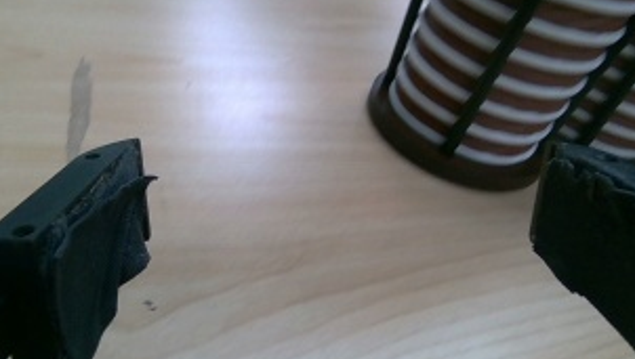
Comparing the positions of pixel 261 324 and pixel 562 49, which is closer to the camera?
pixel 261 324

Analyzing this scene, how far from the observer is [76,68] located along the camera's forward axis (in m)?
0.23

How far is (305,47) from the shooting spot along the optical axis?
30.9 cm

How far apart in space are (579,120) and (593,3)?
0.367ft

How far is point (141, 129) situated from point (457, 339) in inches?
6.25

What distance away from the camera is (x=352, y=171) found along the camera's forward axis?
22.5 centimetres

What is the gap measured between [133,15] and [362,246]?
20.8cm

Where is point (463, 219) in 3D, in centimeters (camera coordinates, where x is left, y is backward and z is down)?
(-6.9, -22.1, 1.9)

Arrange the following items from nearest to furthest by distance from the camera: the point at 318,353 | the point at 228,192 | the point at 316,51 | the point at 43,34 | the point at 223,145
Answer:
the point at 318,353, the point at 228,192, the point at 223,145, the point at 43,34, the point at 316,51

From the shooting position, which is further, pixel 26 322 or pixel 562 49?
pixel 562 49

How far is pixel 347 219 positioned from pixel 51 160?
0.12m

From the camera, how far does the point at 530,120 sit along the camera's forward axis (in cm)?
22.1

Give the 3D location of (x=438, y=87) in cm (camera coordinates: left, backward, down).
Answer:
(-5.9, -22.7, -4.6)

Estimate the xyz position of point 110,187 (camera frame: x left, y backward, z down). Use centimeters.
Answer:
(3.7, -7.9, 0.1)

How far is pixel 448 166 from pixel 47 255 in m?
0.20

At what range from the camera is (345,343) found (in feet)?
0.52

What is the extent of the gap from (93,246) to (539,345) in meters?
0.17

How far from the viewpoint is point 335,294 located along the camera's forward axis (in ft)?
0.56

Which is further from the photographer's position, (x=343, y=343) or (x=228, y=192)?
(x=228, y=192)

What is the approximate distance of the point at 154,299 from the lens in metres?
0.15

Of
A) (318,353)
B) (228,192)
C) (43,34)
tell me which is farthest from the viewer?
(43,34)

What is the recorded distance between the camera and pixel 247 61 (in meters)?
0.28

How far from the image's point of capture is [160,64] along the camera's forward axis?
24.9 centimetres
